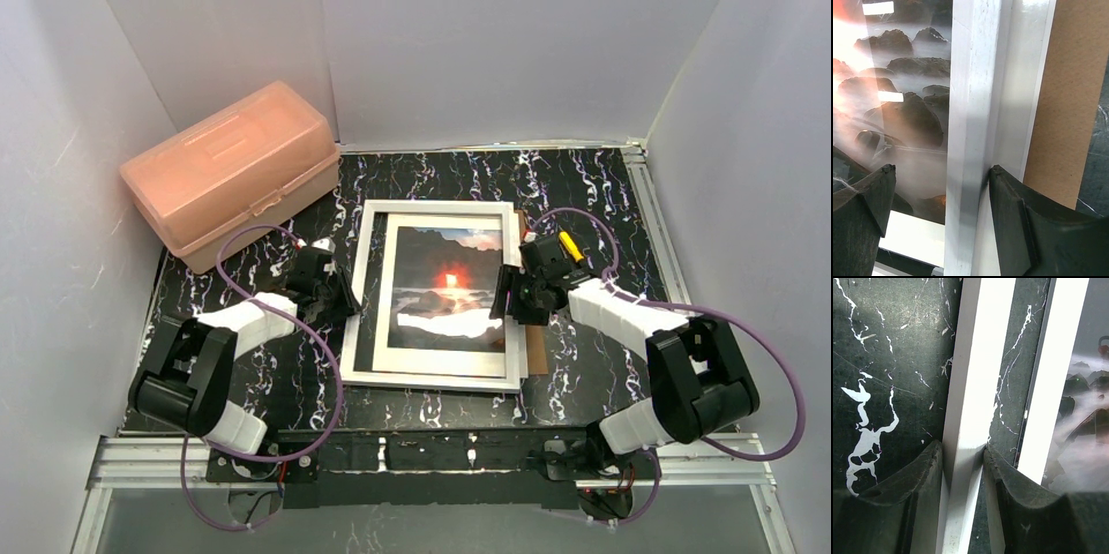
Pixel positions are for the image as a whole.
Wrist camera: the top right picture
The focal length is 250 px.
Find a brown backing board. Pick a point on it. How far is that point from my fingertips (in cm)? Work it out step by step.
Where the fingertips would meet: at (940, 170), depth ≈ 14.9 cm
Brown backing board: at (1071, 103), depth ≈ 13.2 cm
Forward = object depth − fingertip depth = 13.2 − 14.9 = -1.7 cm
Right of the fingertips ≈ 7.1 cm
Down from the fingertips ≈ -3.7 cm
Straight-line distance = √(forward² + right² + down²) = √((-1.7)² + 7.1² + (-3.7)²) = 8.2 cm
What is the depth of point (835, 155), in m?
0.20
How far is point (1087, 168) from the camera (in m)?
0.15
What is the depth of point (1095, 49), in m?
0.12
